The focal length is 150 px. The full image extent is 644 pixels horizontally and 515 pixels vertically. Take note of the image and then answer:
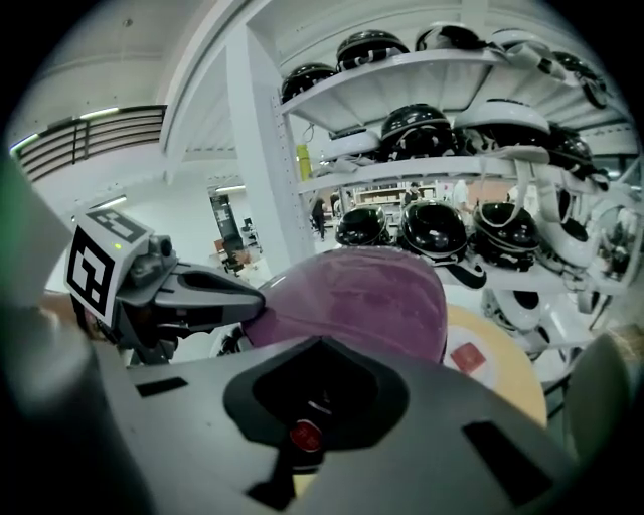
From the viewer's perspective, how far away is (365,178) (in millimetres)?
521

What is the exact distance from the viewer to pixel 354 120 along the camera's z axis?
78.5cm

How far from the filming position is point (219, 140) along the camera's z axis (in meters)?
1.926

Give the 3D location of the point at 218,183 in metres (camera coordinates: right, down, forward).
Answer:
(-3.053, -2.243, 3.668)

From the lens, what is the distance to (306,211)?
772 mm

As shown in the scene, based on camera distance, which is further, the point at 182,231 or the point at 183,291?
the point at 182,231

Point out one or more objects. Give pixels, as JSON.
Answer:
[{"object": "lid", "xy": [372, 297]}]

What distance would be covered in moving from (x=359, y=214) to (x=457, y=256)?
0.545m

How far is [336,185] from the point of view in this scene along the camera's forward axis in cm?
60.2

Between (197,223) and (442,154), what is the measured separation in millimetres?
4254

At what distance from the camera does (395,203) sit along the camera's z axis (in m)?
4.409

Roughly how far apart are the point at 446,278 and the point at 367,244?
0.408 meters

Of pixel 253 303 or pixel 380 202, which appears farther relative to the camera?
pixel 380 202

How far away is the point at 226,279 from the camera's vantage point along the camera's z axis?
0.151 metres

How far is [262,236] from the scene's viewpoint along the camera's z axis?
82.0cm

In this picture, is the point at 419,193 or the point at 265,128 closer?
the point at 265,128

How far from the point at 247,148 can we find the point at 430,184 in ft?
15.515

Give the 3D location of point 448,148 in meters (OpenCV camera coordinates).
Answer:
(0.416, -0.372, 0.349)
